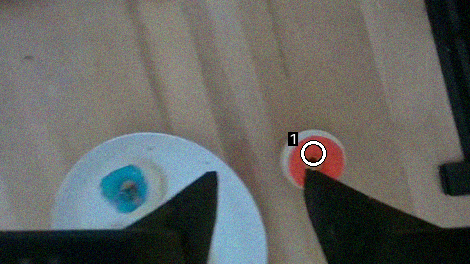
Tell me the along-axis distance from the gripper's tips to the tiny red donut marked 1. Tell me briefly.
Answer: 7.5cm more.
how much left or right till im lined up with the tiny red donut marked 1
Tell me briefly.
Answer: I'd say 5.1cm right.
